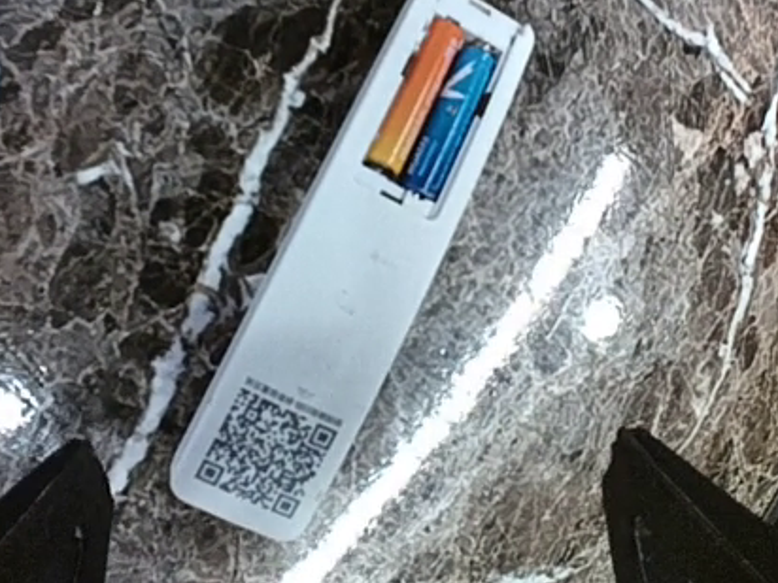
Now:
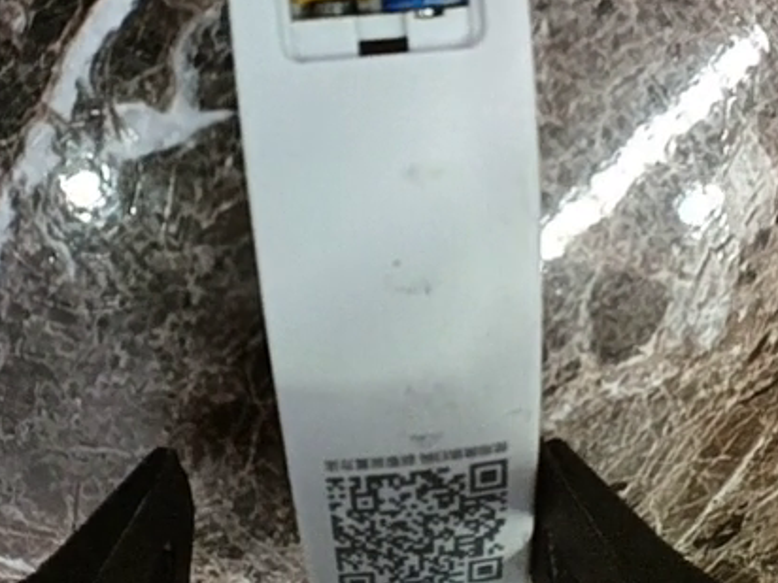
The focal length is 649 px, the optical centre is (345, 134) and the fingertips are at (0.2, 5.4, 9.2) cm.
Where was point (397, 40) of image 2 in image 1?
[398, 199]
